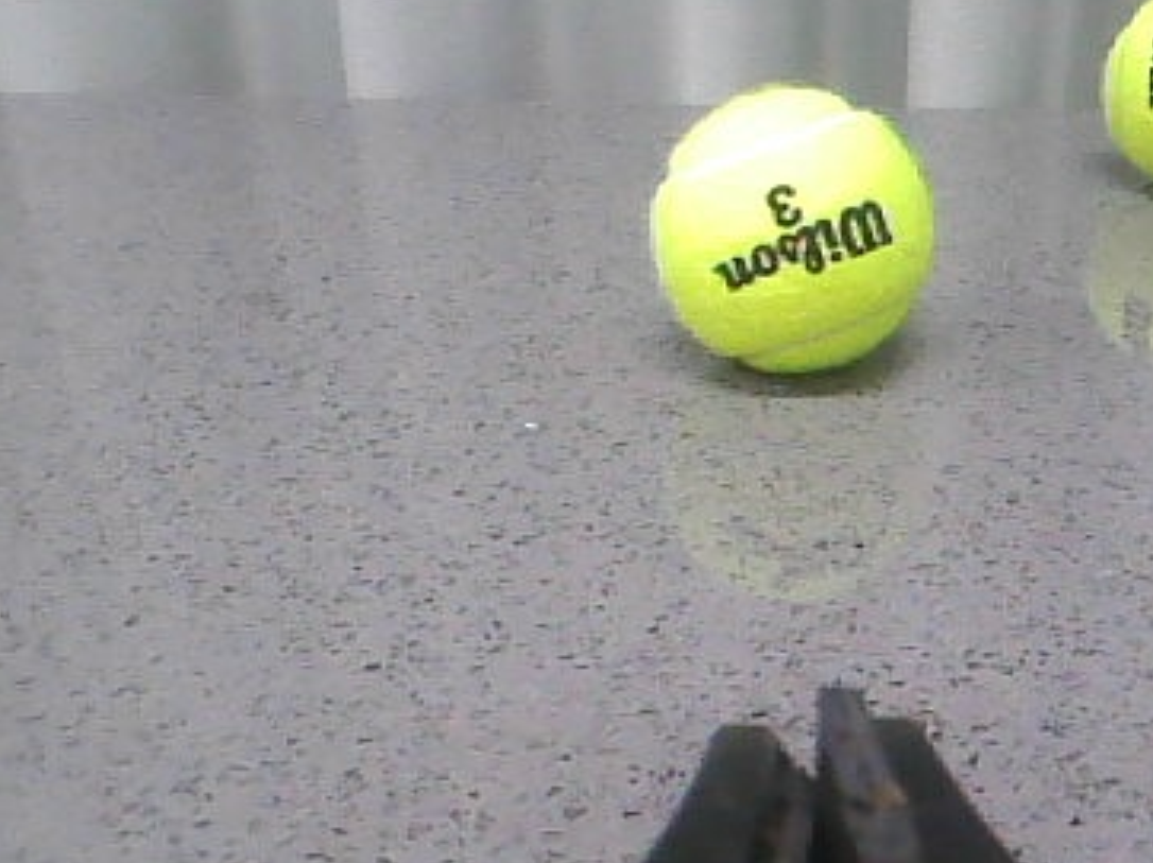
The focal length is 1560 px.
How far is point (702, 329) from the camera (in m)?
0.37
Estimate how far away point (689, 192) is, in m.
0.36
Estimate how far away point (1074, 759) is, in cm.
24.6
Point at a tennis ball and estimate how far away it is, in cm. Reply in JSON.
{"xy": [794, 199], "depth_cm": 35.1}
